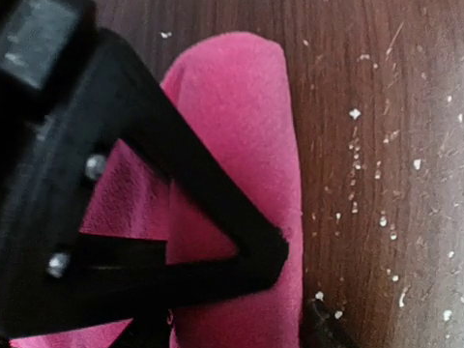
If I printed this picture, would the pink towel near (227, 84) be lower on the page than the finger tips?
No.
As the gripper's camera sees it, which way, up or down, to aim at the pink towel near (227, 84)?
Up.
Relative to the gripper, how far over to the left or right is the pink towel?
Left 0.1 inches.
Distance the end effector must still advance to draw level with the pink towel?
1.5 inches.
